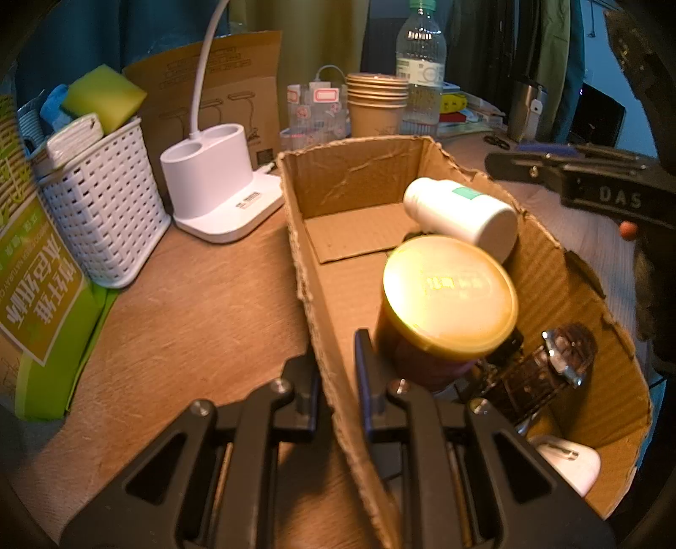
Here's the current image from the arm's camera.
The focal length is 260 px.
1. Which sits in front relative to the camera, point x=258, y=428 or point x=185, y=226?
point x=258, y=428
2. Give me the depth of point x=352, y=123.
around 262 mm
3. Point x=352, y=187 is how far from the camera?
around 205 mm
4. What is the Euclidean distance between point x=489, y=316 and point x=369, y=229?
around 135 mm
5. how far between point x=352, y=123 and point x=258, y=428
around 298 mm
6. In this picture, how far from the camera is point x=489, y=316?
around 79 mm
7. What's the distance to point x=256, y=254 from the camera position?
around 190 mm
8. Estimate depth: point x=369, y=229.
around 202 mm
